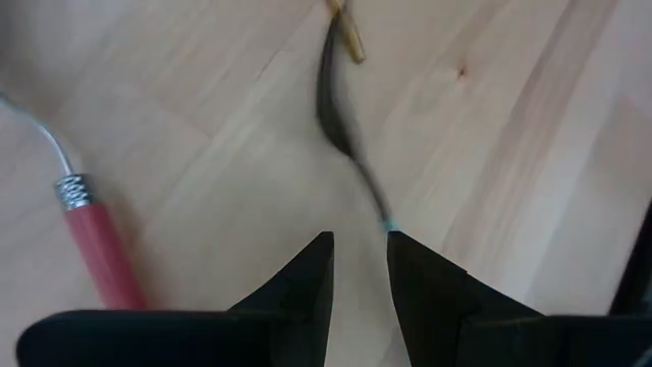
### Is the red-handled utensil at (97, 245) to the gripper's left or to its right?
For the red-handled utensil at (97, 245), it's left.

